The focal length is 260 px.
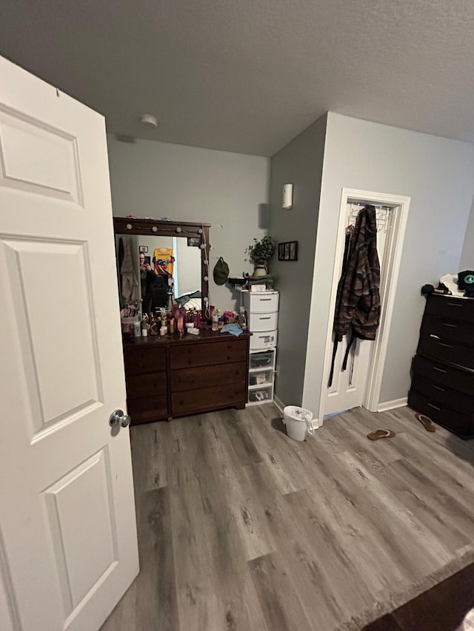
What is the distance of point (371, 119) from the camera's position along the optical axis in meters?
1.95

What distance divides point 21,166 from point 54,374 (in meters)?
0.59

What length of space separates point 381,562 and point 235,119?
3.00 metres

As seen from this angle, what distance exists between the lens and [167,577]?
4.17 feet

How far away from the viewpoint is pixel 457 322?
232 centimetres

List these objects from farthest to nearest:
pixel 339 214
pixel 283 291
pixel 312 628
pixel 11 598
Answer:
pixel 283 291
pixel 339 214
pixel 312 628
pixel 11 598

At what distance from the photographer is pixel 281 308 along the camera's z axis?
263 cm

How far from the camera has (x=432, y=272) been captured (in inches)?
99.0

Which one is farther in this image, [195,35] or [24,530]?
[195,35]

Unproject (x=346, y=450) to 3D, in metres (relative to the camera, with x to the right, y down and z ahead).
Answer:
(0.91, 1.11, 2.14)

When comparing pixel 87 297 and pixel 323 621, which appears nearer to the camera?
pixel 87 297

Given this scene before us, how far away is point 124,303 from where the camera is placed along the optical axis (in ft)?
8.06

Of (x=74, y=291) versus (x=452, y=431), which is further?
(x=452, y=431)

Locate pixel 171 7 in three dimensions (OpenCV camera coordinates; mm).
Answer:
(-283, -1334, 1119)

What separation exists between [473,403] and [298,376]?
4.79ft

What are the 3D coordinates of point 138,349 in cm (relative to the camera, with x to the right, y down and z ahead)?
(-83, 29, 219)

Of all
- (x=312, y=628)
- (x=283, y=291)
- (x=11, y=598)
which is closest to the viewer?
(x=11, y=598)

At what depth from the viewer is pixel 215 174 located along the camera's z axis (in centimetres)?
263

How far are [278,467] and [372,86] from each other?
8.59 feet

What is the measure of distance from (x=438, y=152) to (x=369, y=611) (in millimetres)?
3143

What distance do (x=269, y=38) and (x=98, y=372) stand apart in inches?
68.0

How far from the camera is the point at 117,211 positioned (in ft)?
8.09

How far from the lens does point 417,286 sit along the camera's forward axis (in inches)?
98.4
